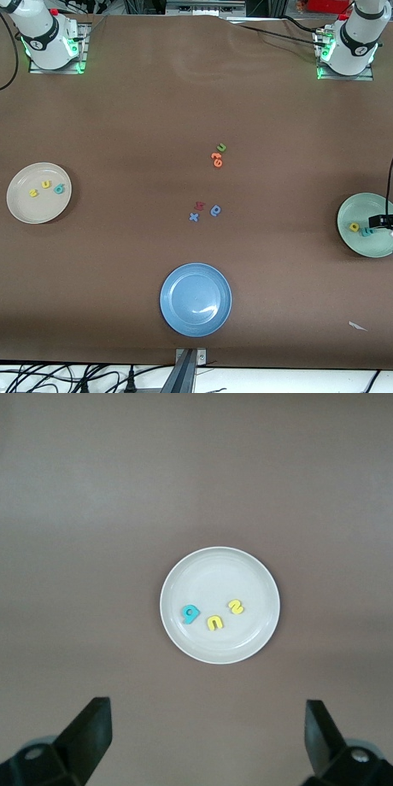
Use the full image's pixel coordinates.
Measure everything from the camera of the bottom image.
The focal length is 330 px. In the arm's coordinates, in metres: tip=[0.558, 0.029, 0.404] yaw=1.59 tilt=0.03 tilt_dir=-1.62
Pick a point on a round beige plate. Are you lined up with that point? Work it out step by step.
Round beige plate: pixel (256, 581)
Where the gripper would land: (231, 595)
Offset right in the picture: about 0.041 m
Offset up in the picture: about 0.023 m
Picture right, in the arm's axes = (cos(yaw), sin(yaw)) = (cos(1.59), sin(1.59)) = (-0.019, 1.000)
Picture up, in the arm's axes = (-sin(yaw), cos(yaw)) = (-1.000, -0.019)
Move = offset right * picture right + offset up * picture up = 0.041 * (-0.019, 1.000) + 0.023 * (-1.000, -0.019) = (-0.024, 0.041) m
Goal = tip + move = (0.558, 0.029) + (-0.024, 0.041) = (0.534, 0.070) m
Distance to move = sqrt((-0.024)^2 + 0.041^2) = 0.048 m
Lined up (within 0.02 m)? 0.048 >= 0.02, so no
